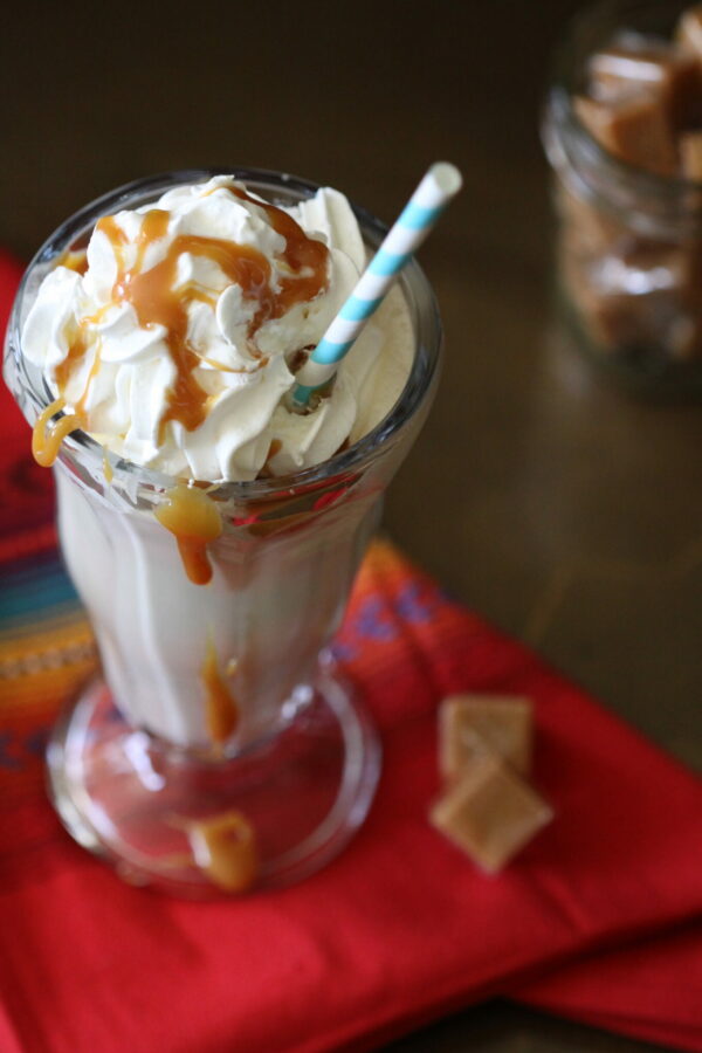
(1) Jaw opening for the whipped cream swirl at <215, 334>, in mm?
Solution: Roughly 79 mm.
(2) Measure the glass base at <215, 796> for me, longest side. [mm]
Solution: 89 mm end to end.
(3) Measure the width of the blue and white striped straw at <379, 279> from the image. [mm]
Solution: Approximately 6 mm.
